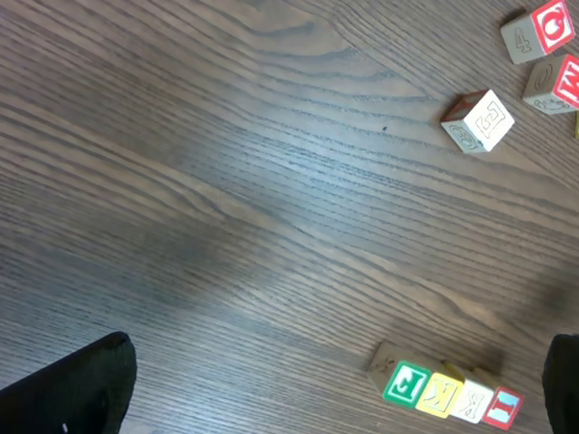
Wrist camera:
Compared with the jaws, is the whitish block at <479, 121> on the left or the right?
right
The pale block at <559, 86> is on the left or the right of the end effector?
right
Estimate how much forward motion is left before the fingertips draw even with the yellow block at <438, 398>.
approximately 12 centimeters
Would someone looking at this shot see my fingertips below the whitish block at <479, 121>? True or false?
true
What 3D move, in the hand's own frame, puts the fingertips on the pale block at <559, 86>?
right: 16 centimeters, then up: 4 centimeters, then forward: 22 centimeters
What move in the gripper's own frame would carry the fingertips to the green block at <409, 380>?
right: 5 centimeters, then down: 15 centimeters, then forward: 12 centimeters
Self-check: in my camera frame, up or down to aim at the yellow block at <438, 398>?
down
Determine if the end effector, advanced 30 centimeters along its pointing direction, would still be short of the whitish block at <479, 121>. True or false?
false
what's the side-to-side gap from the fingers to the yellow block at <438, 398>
right: 8 centimeters
